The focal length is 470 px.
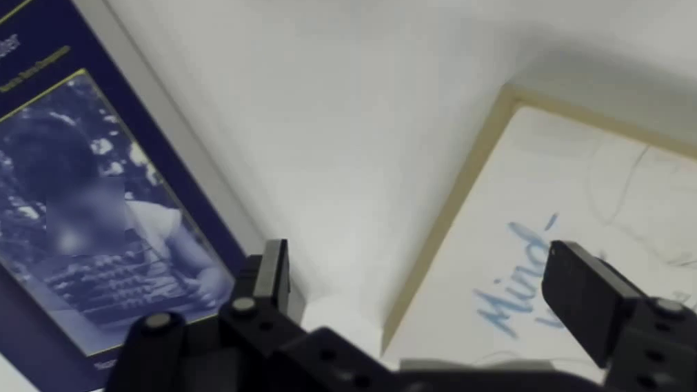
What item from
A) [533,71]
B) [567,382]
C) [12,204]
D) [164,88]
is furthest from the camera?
[12,204]

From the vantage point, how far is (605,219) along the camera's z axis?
0.713ft

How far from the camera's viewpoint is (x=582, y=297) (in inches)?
5.52

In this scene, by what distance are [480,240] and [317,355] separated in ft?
0.521

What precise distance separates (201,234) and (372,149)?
0.094 meters

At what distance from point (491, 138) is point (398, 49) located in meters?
0.056

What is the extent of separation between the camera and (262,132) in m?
0.219

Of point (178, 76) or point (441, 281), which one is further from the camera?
point (441, 281)

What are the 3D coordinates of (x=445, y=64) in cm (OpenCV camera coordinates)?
(3.9, -5.4, 19.6)

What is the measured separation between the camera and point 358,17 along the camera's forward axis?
191 millimetres

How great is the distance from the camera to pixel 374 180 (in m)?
0.224

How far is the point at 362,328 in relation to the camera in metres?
0.269

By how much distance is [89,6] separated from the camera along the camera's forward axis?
0.190m

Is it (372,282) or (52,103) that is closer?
(52,103)

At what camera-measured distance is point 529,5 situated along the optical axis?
183 millimetres

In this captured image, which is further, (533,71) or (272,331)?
(533,71)

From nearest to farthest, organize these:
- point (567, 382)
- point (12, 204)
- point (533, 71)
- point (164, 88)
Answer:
point (567, 382), point (533, 71), point (164, 88), point (12, 204)

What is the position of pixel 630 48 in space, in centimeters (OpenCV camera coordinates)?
(10.7, -5.6, 18.6)

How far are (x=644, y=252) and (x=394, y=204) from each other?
0.114 meters

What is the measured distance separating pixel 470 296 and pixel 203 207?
14.3 centimetres

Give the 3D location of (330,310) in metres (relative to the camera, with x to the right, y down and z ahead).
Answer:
(-0.010, 0.064, 0.265)

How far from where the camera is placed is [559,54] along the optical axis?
0.623 ft

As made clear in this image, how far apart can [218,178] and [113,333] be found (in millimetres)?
123
